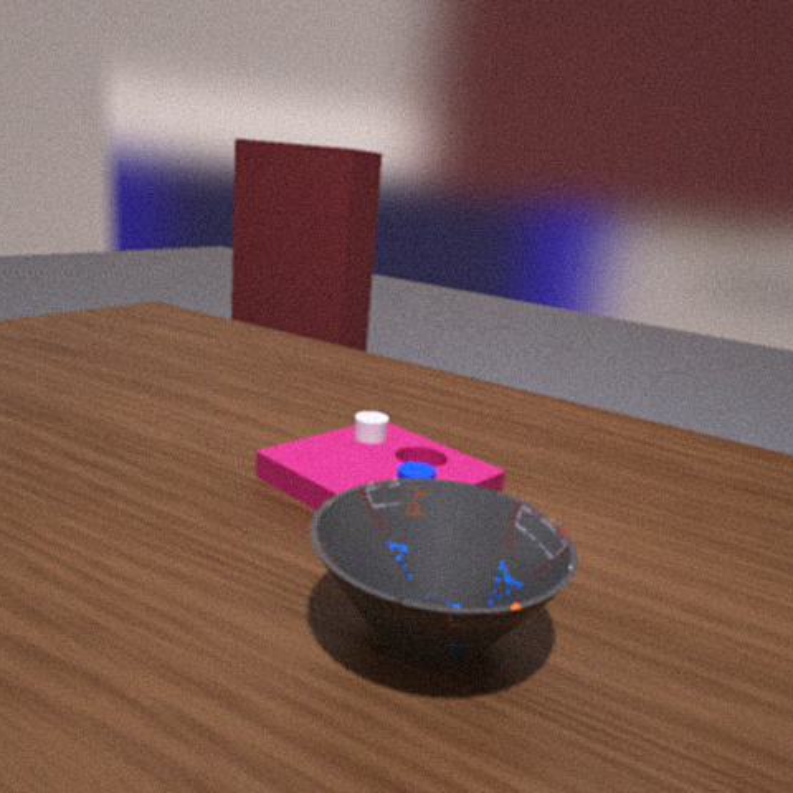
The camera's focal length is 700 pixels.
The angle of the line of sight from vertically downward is 73 deg.
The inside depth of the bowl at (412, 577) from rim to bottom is 0.043 meters.
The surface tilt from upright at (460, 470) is 90 deg.
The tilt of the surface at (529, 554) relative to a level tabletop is 57 deg.
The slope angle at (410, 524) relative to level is 56 deg.
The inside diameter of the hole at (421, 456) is 0.033 meters.
